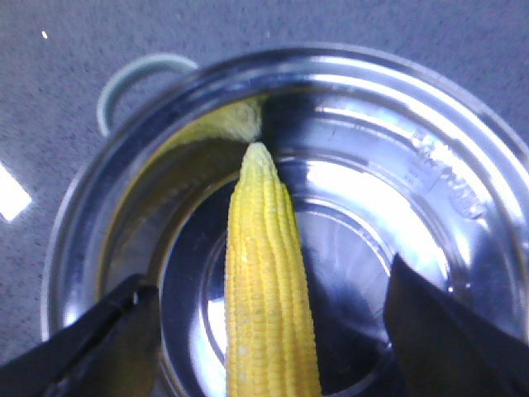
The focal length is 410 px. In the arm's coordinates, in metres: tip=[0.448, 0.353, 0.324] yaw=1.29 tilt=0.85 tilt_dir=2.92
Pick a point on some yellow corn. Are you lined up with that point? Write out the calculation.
Yellow corn: pixel (260, 215)
Spot straight below the gripper: (286, 347)
Offset right in the picture ≈ -0.012 m
Offset up in the picture ≈ 0.069 m
Picture right, in the arm's axes = (cos(yaw), sin(yaw)) = (cos(1.29), sin(1.29)) = (0.277, 0.961)
Picture up, in the arm's axes = (-sin(yaw), cos(yaw)) = (-0.961, 0.277)
Move = offset right × picture right + offset up × picture up = -0.012 × (0.277, 0.961) + 0.069 × (-0.961, 0.277) = (-0.070, 0.008) m
New position = tip + move = (0.448, 0.353) + (-0.070, 0.008) = (0.378, 0.361) m
Distance to move = √((-0.070)² + 0.008²) = 0.070 m
Lined up (within 0.02 m)? 0.070 ≥ 0.02, so no
